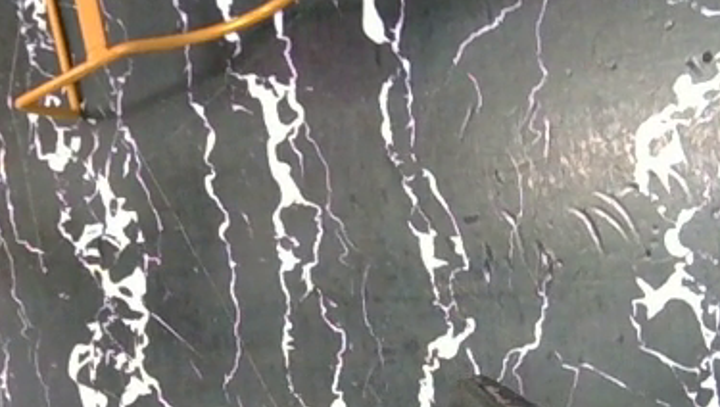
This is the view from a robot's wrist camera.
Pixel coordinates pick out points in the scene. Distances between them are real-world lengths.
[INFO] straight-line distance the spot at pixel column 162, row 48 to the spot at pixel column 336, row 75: 77 mm.
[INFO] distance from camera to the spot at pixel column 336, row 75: 366 mm.
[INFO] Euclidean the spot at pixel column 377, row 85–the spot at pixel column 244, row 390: 150 mm.
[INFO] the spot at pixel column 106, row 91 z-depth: 416 mm.
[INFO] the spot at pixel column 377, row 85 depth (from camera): 359 mm.
